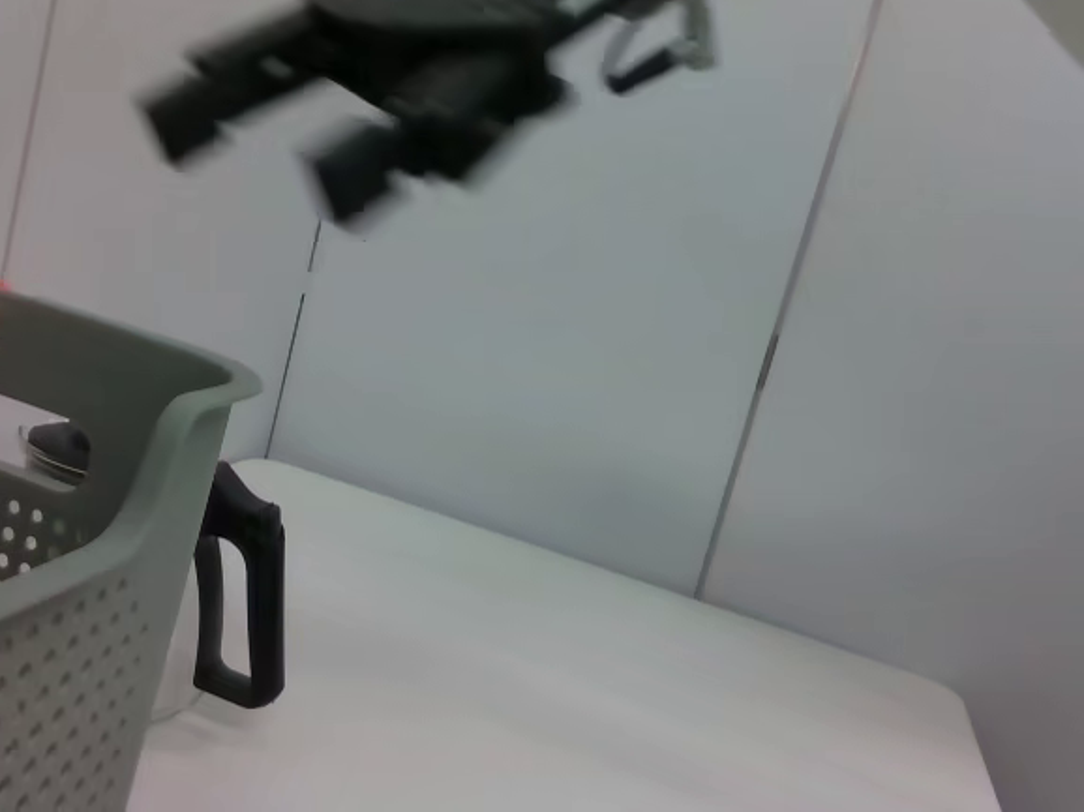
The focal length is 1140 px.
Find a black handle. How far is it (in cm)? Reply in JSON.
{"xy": [240, 520], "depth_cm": 50.1}
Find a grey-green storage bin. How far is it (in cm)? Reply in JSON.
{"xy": [30, 587], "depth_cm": 25.9}
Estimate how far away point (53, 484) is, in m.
0.410
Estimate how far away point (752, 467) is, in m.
0.900
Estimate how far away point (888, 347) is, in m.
0.866
